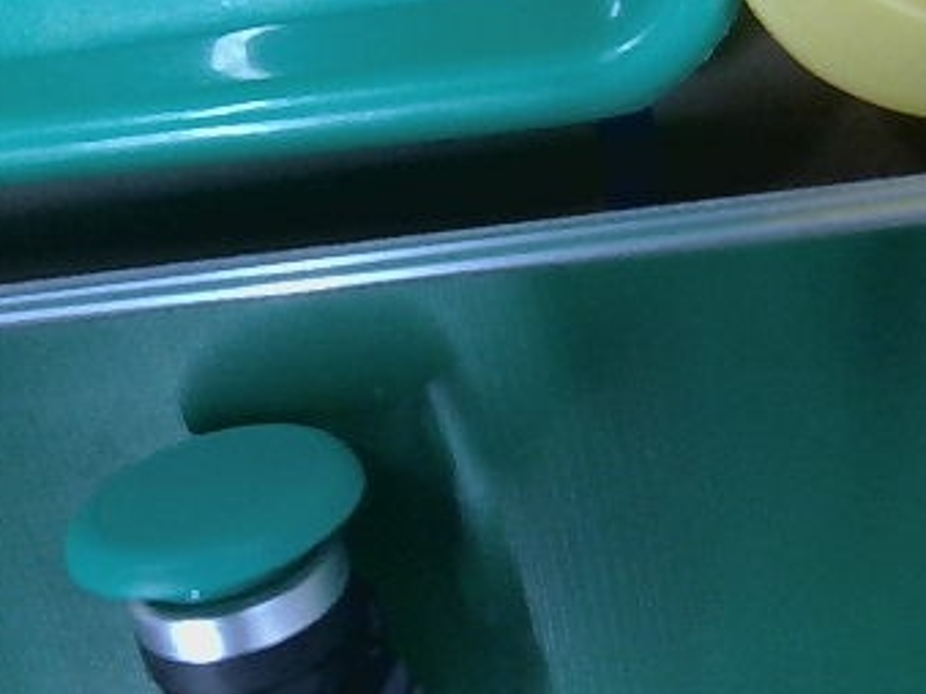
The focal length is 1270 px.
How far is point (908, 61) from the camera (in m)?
0.177
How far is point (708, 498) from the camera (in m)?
0.164
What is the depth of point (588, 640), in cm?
17.5
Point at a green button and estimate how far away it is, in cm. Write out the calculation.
Location: (198, 525)
Endpoints: (74, 580), (350, 455)
Size in pixels = sqrt((350 - 74)**2 + (580 - 455)**2) = 303 px
Real size ~ 3.9 cm
Depth = focal length * real size / size in pixels = 1270 * 3.9 / 303 = 16.3 cm
